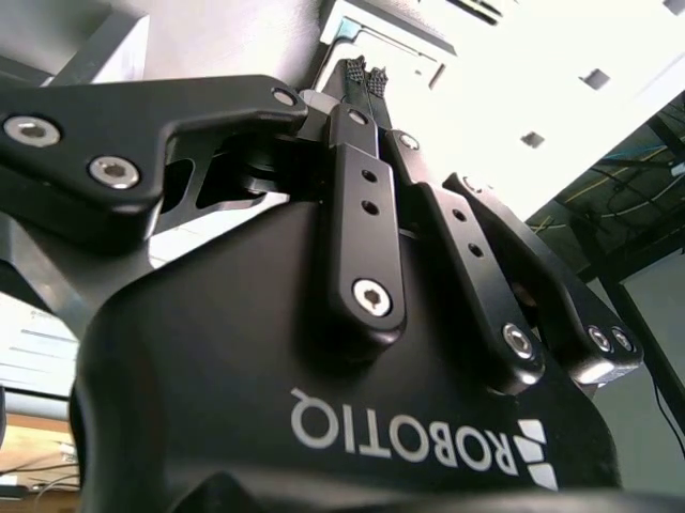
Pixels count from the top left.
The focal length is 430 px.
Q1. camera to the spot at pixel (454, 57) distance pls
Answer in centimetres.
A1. 18.7 cm

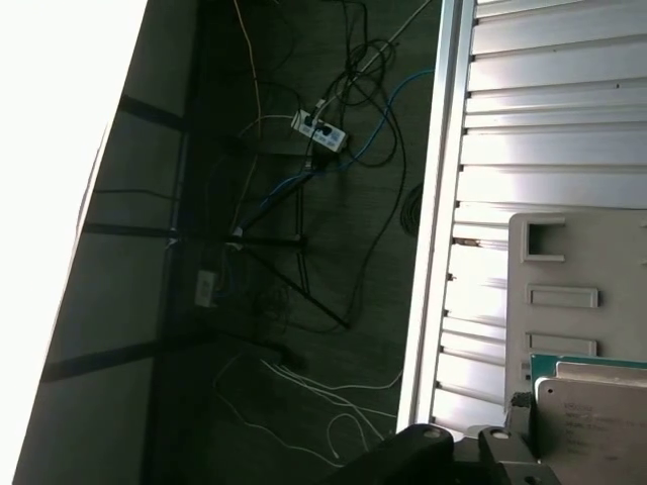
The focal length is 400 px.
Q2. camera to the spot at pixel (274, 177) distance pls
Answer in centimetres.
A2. 125.1 cm

